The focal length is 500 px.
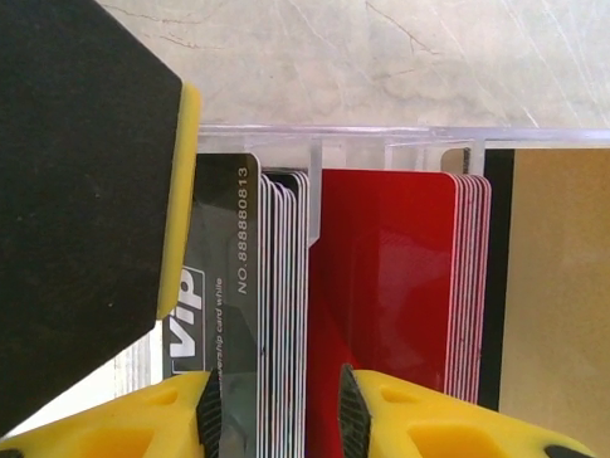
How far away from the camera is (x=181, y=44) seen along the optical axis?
5.60 inches

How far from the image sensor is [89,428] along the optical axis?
2.70 inches

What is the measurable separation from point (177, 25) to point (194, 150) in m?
0.086

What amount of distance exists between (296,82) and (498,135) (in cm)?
7.0

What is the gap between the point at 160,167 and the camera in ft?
0.223

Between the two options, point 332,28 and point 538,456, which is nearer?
point 538,456

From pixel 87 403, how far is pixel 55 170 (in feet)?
0.400

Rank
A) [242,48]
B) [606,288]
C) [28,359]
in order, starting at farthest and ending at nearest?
[242,48] → [606,288] → [28,359]

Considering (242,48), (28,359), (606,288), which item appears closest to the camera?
(28,359)

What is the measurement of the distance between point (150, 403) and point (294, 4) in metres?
0.121

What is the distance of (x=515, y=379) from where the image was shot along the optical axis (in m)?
0.116

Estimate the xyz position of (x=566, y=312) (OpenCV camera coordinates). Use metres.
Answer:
(0.056, 0.018, 0.110)

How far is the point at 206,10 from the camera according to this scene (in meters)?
0.142

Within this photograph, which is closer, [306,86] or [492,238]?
[492,238]

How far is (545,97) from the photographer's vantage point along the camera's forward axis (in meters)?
0.167

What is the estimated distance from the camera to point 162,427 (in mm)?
69

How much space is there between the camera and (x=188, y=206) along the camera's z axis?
0.244ft

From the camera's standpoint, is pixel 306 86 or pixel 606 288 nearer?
pixel 606 288

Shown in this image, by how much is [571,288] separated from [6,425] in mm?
106

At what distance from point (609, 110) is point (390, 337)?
123 millimetres

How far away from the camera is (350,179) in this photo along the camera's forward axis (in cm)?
11.4

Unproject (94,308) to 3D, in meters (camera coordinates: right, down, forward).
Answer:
(-0.027, 0.010, 0.062)

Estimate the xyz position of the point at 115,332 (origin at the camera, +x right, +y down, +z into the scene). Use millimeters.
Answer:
(-26, 14, 66)
